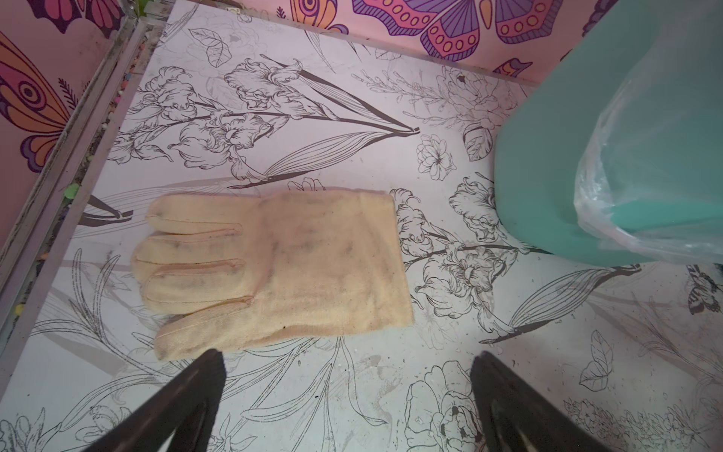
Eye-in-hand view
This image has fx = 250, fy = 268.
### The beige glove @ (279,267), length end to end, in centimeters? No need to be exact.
around 23 centimeters

